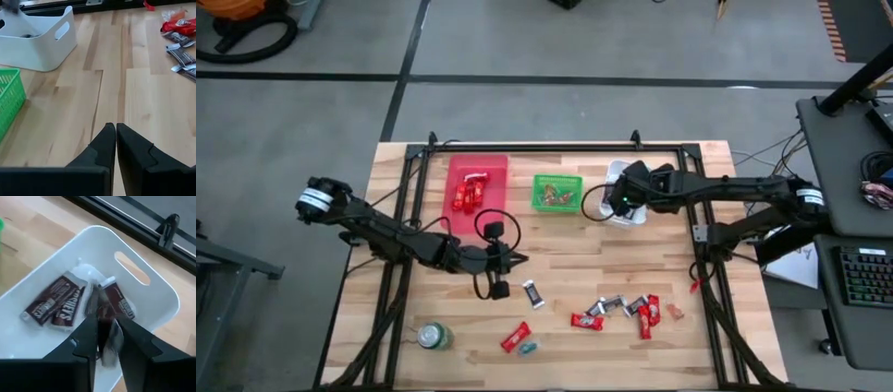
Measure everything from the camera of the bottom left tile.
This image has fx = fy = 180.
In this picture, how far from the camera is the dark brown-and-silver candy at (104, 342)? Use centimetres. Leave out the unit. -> 9.7
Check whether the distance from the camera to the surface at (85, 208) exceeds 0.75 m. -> no
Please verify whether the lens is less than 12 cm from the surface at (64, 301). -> no
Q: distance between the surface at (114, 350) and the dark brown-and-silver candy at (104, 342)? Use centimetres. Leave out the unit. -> 0.8
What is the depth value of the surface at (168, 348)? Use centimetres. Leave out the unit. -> 6.6
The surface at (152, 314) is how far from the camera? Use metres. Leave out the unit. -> 0.229
